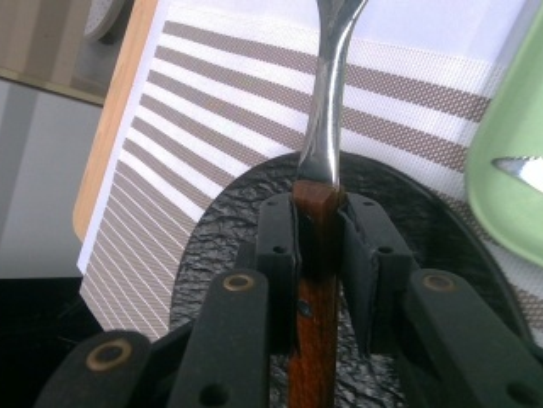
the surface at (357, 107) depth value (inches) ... 7.8
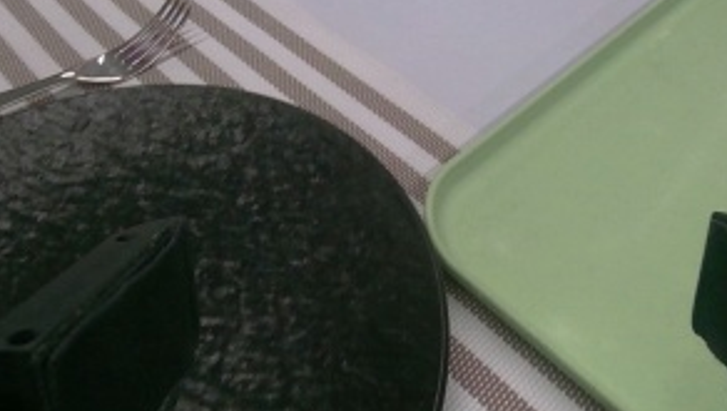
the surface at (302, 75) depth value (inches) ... 10.5
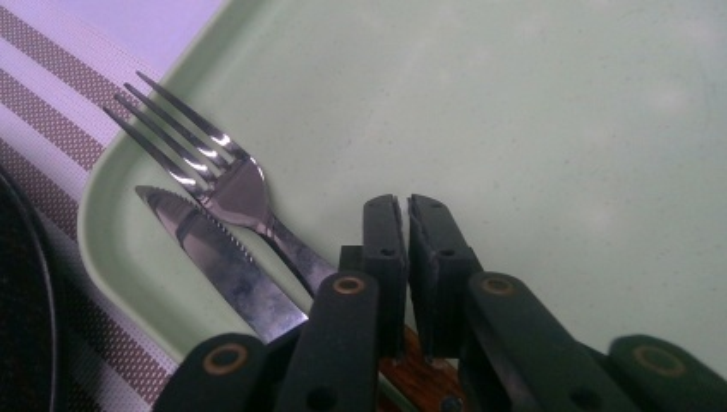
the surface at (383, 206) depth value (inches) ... 3.7
